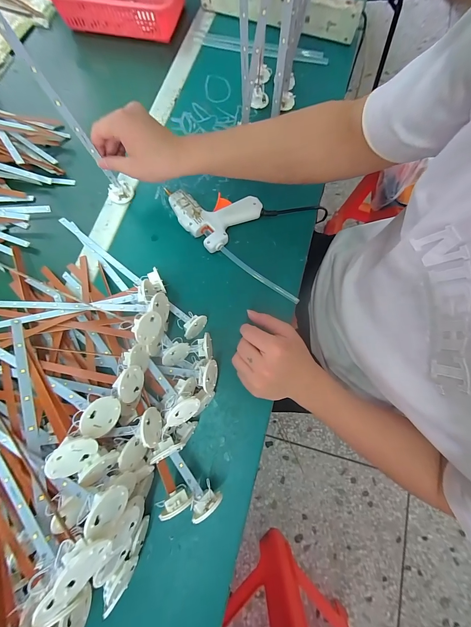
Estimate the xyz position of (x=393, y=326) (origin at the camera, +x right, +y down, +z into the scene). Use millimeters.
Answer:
(185, 16, 295)

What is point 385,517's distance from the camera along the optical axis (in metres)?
0.97

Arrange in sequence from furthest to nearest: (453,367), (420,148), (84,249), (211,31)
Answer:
1. (211,31)
2. (84,249)
3. (420,148)
4. (453,367)

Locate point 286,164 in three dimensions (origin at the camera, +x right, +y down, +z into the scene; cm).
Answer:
(6.7, -19.4, 34.2)

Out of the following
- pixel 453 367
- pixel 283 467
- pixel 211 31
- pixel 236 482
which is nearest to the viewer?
pixel 453 367

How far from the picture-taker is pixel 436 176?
0.22 meters

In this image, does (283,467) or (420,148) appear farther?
(283,467)

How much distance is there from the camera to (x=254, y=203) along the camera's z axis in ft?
1.33

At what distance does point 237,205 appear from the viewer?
401mm

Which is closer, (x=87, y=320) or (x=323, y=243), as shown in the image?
(x=87, y=320)

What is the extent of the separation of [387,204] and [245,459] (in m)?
0.77

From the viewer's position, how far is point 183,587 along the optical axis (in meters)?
0.31

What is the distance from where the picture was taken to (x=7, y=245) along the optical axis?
425mm

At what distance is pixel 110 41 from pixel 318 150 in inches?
22.66

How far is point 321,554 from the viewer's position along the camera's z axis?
947 millimetres

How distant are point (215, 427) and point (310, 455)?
85.8 cm

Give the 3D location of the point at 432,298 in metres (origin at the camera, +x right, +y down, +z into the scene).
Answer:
(0.189, -0.014, 0.243)

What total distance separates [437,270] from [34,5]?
0.95 metres

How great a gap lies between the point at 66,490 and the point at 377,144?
0.46 meters

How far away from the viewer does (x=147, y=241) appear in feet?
1.36

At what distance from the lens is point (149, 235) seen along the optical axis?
1.372 feet

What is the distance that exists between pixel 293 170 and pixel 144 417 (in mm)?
350

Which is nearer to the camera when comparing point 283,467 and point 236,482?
point 236,482
